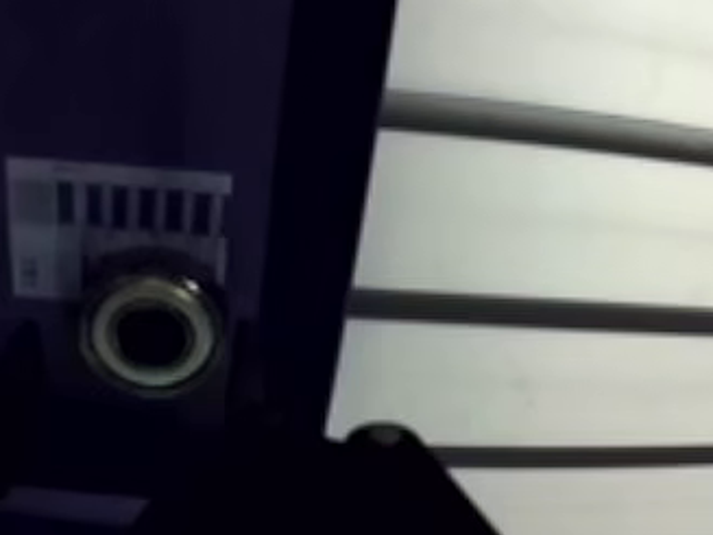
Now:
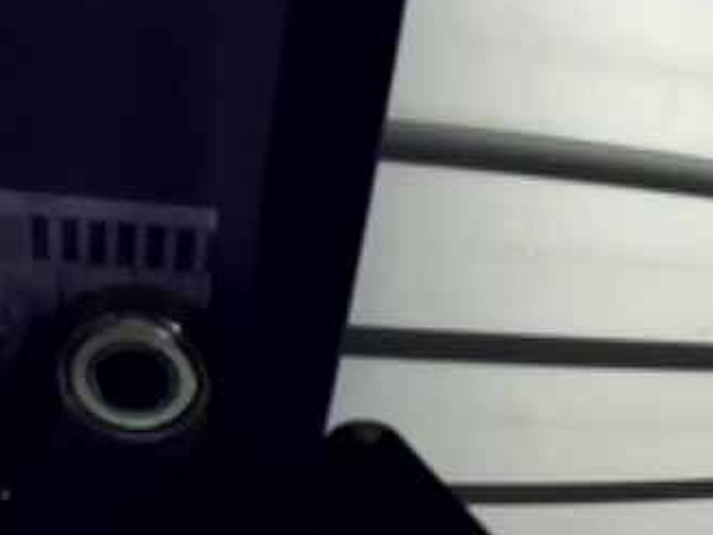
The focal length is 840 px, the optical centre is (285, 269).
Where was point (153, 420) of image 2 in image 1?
[170, 376]
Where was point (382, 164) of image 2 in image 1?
[382, 134]
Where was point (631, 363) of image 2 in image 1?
[628, 327]
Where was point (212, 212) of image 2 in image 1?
[227, 178]
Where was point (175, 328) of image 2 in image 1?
[193, 287]
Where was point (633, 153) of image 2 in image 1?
[622, 122]
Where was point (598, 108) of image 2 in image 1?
[587, 78]
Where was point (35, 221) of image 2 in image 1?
[62, 187]
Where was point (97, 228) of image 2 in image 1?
[119, 193]
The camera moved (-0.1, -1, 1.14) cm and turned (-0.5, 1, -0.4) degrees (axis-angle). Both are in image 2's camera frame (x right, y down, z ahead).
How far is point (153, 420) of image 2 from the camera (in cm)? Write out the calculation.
Match in image 1: (170, 376)
Lens distortion: small
Without the rotation = (170, 376) rotated by (0.5, -1, 0.4) degrees = (154, 368)
Disparity in y = 368 - 420 = -52 px
Pixels from centre = 368 - 269 = 99 px
Depth = (focal length * move down - pixels from centre * move ahead) / disparity = (840 * (-1) - 99 * 1.14) / (-52) = (-840 - 112.86) / (-52) = -952.86 / (-52) = 18.3 cm
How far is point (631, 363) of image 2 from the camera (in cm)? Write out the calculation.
Match in image 1: (628, 327)
Lens distortion: too large to triangulate
Depth ≈ 20.3 cm
